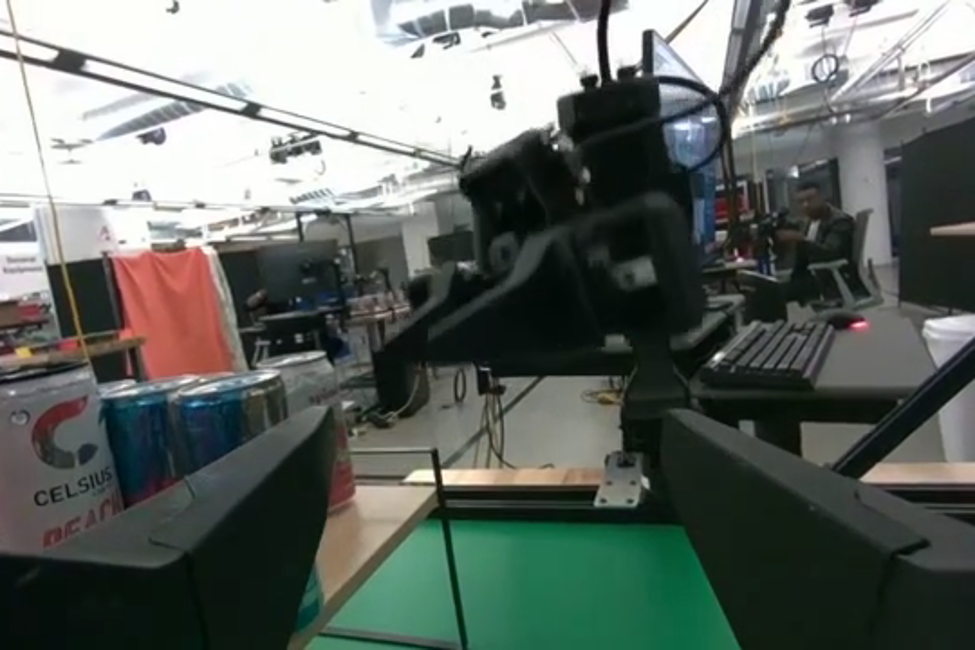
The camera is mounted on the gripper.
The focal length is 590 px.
To line up with the white can @ [31, 408], the gripper must shift left.
Measured left/right from the fingertips, the pink-labelled can @ [307, 372] sits 11.6cm to the left.
In the gripper's forward direction, the gap from the tips to the pink-labelled can @ [307, 372] measures 30.5cm.
The forward offset of the white can @ [31, 408] from the gripper's fingertips along the tool axis is 14.2cm.
